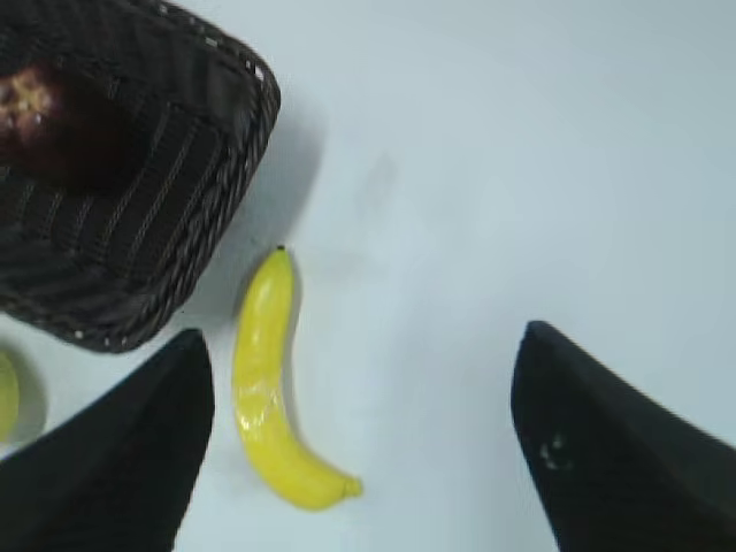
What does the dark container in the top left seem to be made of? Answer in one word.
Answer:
Wicker
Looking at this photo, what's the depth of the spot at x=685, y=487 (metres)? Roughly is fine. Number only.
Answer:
0.07
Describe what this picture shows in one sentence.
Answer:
A yellow banana lies on a white surface beside a dark woven basket holding a dark red, round, fruit-like object, with part of a yellow-green object at the left edge and two black gripper fingers at the bottom.
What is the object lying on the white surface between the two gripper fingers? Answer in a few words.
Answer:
A yellow banana
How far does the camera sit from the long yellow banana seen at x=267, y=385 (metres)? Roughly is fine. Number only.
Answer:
0.37
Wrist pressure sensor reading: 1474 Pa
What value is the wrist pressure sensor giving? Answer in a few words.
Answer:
1474 Pa
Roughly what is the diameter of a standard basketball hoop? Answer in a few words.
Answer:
About 46 cm (18 inches)
